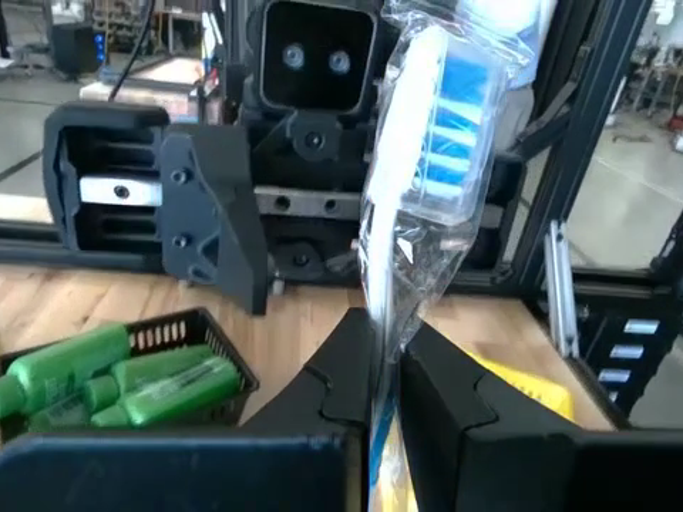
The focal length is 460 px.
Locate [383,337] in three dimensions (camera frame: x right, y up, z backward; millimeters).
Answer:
(8, -16, -93)

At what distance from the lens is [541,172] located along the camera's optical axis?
52.9 centimetres

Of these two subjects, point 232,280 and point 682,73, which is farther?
point 682,73

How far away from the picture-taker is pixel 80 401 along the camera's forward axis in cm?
31.4

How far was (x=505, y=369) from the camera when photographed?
377 millimetres

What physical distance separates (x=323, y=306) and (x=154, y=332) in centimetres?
19.6

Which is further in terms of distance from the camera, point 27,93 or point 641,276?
point 27,93

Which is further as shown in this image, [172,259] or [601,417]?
[601,417]

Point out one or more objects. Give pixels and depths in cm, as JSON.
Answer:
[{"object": "black bin", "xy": [128, 377], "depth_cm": 32.0}]

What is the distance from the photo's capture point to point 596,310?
0.596m

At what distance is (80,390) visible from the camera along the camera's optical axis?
1.023 feet

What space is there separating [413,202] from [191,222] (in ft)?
0.336

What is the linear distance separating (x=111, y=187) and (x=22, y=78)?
621.8 cm

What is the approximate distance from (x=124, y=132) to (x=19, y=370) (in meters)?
0.199

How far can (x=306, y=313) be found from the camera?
50.6 centimetres

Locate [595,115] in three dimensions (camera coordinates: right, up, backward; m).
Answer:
(0.265, 0.146, -0.480)

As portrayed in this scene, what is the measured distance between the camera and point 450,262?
0.098 meters

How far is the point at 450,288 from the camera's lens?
0.573 meters
